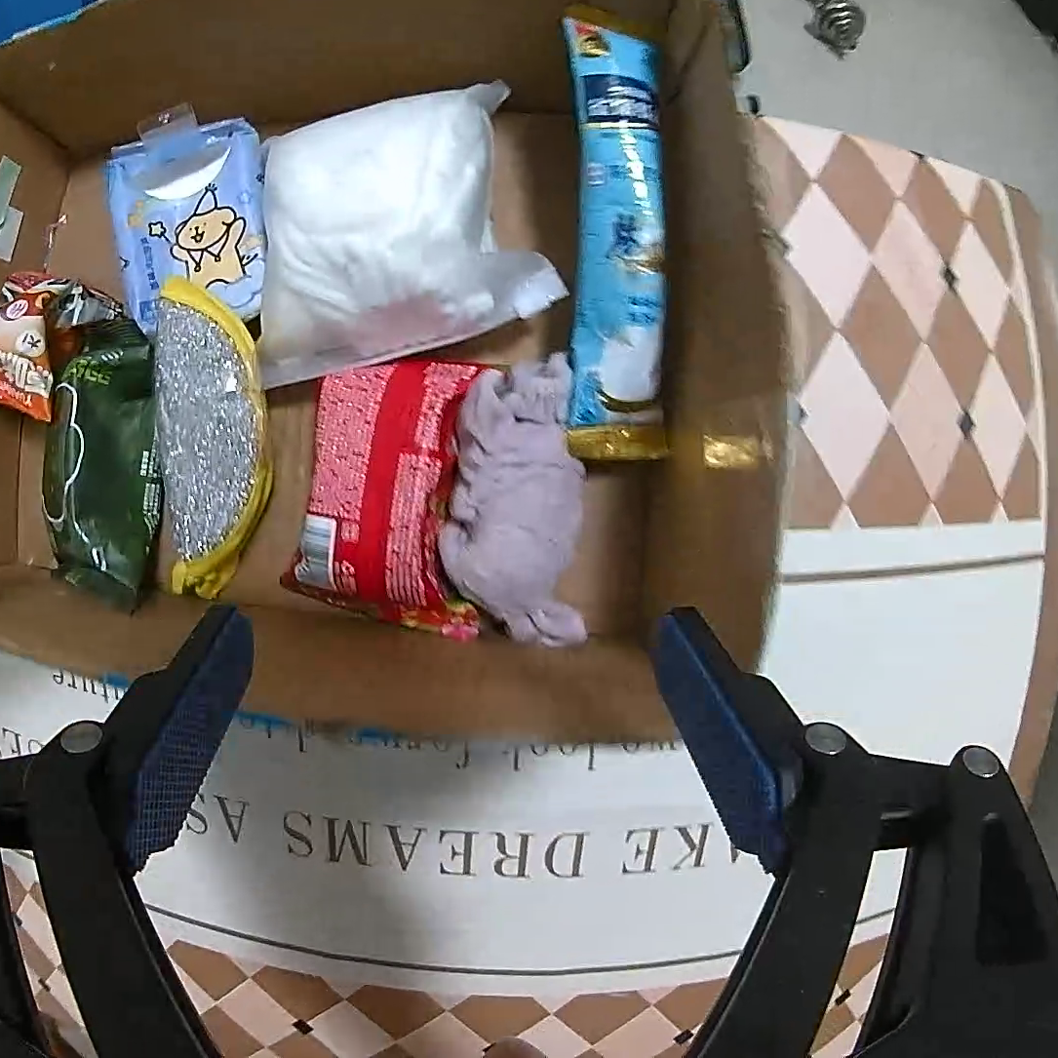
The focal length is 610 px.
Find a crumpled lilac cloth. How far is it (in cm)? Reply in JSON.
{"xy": [520, 493], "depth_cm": 18.4}
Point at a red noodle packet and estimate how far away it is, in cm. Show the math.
Location: (373, 493)
Endpoints: (379, 619), (394, 363)
Size in the image = √((394 − 379)² + (619 − 363)²) = 256 px
True size ≈ 8.9 cm
Distance from the camera = focal length × true size / size in the image = 610 × 8.9 / 256 = 21.2 cm
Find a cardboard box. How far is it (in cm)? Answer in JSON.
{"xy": [359, 25], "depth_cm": 18.4}
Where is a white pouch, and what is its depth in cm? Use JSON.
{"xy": [378, 230], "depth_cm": 18.0}
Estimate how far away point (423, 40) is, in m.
0.191
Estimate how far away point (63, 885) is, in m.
0.041
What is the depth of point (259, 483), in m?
0.203
